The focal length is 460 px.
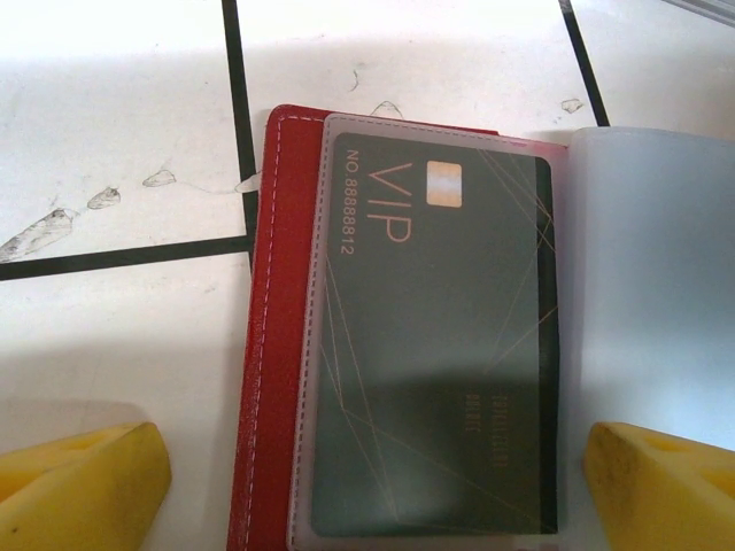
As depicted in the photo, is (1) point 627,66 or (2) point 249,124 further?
(1) point 627,66

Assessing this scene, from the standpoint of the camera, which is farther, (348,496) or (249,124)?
(249,124)

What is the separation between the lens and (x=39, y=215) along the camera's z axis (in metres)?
0.10

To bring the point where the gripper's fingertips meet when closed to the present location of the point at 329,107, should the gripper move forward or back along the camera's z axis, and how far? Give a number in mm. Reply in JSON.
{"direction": "forward", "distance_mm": 24}

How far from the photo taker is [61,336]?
0.10 m

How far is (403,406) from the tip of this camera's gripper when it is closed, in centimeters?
1.0

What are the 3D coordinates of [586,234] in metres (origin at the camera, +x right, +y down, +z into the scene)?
(0.051, -0.010, 0.104)

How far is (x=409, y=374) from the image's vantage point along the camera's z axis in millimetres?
95

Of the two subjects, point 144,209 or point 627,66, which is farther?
point 627,66

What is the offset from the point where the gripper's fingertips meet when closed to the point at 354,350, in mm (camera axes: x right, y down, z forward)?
(-4, -19, 1)

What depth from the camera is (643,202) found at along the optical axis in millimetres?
106

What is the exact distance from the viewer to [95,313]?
9.9 cm

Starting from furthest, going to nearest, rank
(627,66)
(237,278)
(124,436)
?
(627,66) → (237,278) → (124,436)

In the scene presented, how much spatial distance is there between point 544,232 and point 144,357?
0.10 m

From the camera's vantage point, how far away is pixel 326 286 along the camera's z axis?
98 mm

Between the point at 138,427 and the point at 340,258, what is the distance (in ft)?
0.17

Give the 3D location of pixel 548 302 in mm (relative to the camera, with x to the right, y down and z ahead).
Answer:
(42, 6, 103)

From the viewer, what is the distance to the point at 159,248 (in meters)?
0.10

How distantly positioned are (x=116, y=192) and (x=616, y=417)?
0.404 feet

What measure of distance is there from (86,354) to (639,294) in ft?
0.40

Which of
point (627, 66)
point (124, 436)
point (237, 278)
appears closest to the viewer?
point (124, 436)

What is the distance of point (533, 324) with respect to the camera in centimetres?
10.2

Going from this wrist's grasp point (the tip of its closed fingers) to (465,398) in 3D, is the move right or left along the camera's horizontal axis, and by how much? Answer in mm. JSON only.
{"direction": "right", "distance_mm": 20}

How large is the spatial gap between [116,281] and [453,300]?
0.246 feet

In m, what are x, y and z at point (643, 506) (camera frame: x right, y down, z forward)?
(0.047, 0.038, 0.076)

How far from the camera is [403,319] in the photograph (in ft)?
0.32

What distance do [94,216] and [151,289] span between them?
0.02 m
